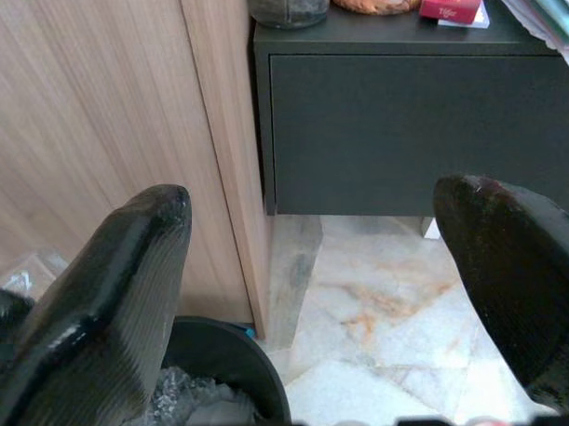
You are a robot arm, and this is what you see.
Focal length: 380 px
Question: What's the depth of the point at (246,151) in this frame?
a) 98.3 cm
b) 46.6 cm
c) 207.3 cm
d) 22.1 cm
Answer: b) 46.6 cm

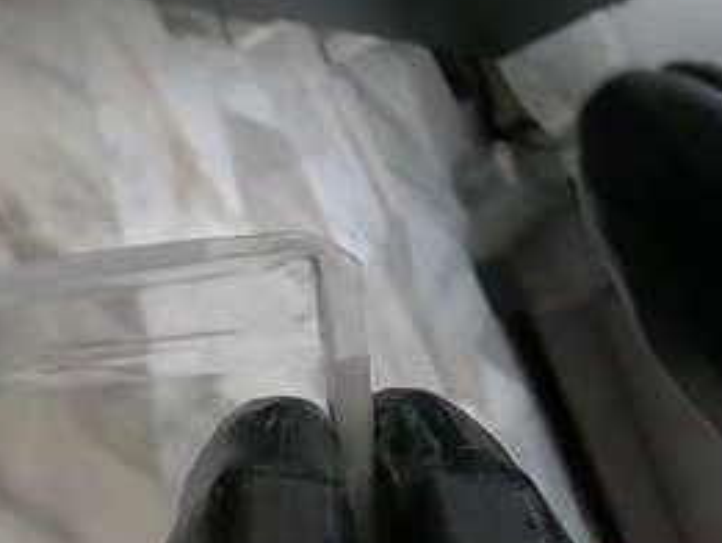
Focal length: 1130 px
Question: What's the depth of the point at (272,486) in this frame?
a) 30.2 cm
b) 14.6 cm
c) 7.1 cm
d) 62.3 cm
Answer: c) 7.1 cm

